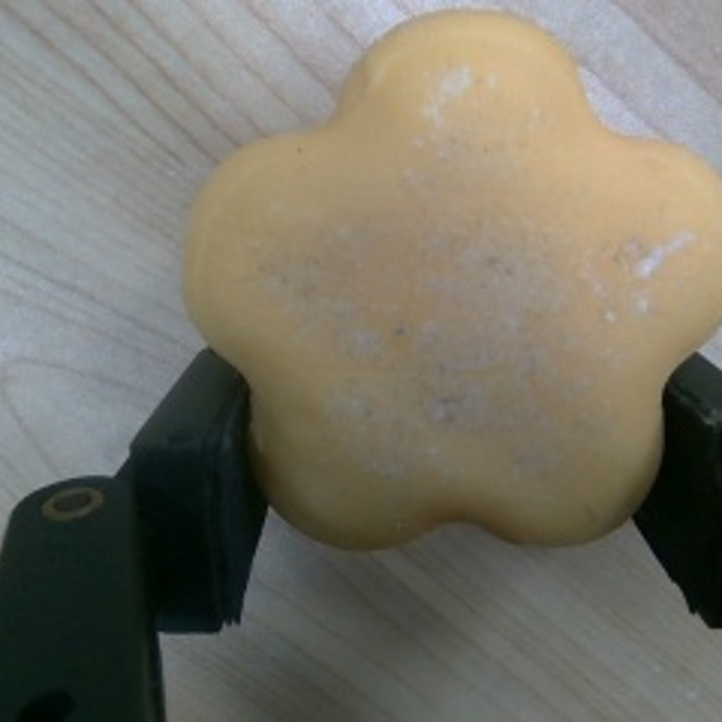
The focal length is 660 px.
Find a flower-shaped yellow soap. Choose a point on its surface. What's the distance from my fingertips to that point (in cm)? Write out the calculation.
Where the fingertips would meet: pixel (456, 398), depth ≈ 11.2 cm
Flower-shaped yellow soap: pixel (464, 257), depth ≈ 6.6 cm
Forward = object depth - fingertip depth = 6.6 - 11.2 = -4.6 cm
Right of the fingertips ≈ -0.3 cm
Down from the fingertips ≈ -1.7 cm
Distance = √(forward² + right² + down²) = √((-4.6)² + (-0.3)² + (-1.7)²) = 4.9 cm
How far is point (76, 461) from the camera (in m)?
0.107
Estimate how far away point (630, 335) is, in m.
0.068
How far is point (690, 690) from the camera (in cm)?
11.8
